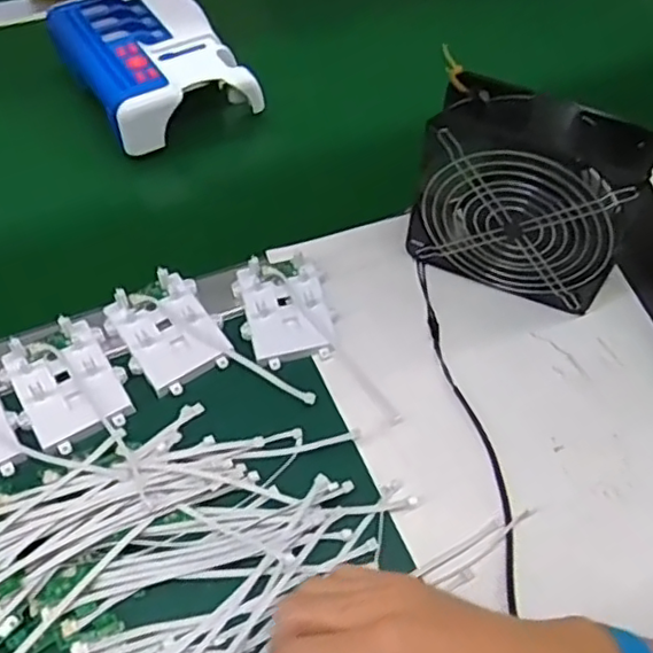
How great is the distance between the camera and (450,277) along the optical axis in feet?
1.82

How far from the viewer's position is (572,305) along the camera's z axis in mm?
529

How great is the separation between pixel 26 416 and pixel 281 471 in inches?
6.70

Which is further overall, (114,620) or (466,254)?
(466,254)

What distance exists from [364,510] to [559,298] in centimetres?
22.0

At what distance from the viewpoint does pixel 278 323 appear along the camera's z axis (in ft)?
1.71

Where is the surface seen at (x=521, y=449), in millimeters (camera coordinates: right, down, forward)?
(133, 83, 475)

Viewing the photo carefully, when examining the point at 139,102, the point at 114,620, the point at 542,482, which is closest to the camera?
the point at 114,620

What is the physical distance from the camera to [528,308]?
0.54 metres

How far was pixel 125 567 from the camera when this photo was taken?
425mm

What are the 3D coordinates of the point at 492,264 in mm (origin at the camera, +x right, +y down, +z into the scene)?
(127, -47, 530)

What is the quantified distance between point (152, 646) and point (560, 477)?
26.9cm

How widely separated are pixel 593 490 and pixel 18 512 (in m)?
0.36

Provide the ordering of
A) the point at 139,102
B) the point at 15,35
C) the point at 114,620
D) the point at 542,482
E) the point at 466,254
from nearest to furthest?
the point at 114,620, the point at 542,482, the point at 466,254, the point at 139,102, the point at 15,35

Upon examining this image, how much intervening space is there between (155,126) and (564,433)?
413 millimetres

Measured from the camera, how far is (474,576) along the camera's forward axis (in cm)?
42.6

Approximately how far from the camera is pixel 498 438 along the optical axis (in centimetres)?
47.6

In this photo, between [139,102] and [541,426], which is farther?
[139,102]

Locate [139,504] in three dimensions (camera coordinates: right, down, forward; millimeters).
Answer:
(-111, 106, 436)

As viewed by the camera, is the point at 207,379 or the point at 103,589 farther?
the point at 207,379

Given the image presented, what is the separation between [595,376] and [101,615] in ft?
1.18

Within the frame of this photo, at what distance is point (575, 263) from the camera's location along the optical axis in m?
0.49

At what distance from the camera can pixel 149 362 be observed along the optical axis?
503 millimetres
